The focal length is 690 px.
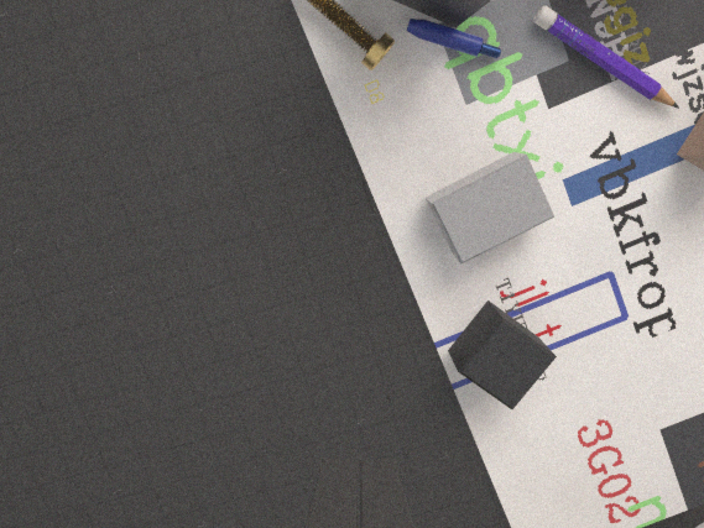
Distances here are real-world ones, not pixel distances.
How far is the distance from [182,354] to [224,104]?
0.459ft

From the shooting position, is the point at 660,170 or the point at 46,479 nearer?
the point at 660,170

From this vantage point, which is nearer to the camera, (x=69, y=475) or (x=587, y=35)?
(x=587, y=35)

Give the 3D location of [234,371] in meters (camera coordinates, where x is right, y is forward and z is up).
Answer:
(-0.067, 0.389, -0.061)

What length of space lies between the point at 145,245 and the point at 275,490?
6.38 inches

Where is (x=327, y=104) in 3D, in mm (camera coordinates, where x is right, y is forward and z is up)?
(-13, 360, 83)

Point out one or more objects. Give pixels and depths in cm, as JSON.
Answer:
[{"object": "block", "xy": [490, 207], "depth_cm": 34.3}, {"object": "plug", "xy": [450, 38], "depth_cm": 34.4}, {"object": "pencil", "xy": [601, 56], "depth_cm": 34.8}, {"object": "cube", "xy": [500, 355], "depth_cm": 35.0}, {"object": "bolt", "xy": [344, 21], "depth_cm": 33.7}]

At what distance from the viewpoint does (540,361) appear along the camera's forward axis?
351 mm

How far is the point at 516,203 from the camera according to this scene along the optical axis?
0.34m

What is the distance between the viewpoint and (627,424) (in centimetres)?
39.9

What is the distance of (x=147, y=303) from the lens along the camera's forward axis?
380 mm

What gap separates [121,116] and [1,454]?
0.21 meters

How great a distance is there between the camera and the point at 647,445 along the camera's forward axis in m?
0.40

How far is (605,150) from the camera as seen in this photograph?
1.201 feet

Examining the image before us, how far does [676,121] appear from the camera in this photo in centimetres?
36.4

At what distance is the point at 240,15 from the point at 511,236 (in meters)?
0.18

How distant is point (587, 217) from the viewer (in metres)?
0.37
